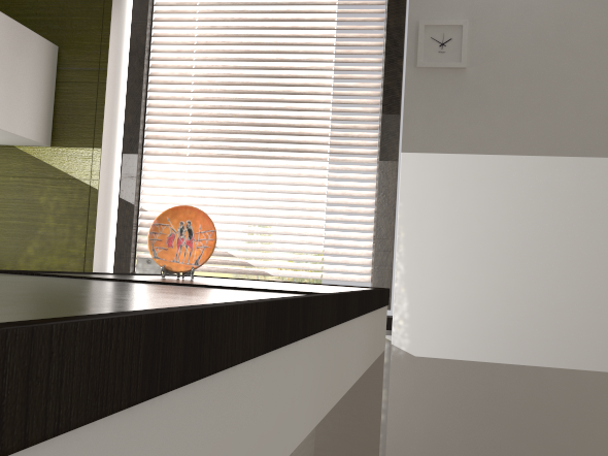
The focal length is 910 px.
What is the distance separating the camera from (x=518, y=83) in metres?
3.44

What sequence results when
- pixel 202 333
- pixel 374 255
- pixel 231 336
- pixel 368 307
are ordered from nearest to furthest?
pixel 202 333 < pixel 231 336 < pixel 368 307 < pixel 374 255

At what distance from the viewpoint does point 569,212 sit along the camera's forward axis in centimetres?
339

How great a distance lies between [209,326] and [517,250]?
284 centimetres

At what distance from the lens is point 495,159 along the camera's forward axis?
3435mm

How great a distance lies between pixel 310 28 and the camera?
3.88 metres

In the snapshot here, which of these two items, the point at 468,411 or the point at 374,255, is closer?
the point at 468,411

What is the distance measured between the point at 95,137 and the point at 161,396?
333cm

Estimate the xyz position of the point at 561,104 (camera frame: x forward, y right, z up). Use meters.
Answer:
(3.41, 0.94, 0.45)

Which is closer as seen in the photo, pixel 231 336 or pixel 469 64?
pixel 231 336

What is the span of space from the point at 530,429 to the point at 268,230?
1294 millimetres

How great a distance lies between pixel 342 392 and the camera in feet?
5.65

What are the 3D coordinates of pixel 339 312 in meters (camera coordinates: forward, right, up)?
(1.56, 0.06, -0.14)

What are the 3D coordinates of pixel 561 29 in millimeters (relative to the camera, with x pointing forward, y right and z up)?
(3427, 943, 731)

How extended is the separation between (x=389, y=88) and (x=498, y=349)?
114 centimetres

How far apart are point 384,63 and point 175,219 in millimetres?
1683

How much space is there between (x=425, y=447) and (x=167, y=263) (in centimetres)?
151

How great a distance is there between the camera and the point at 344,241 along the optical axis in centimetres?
382

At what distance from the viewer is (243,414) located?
2.81 feet

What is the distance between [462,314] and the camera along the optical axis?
3.42 m

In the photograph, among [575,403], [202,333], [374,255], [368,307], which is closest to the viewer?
[202,333]

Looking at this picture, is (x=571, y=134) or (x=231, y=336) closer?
(x=231, y=336)

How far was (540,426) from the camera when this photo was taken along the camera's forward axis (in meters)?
3.36
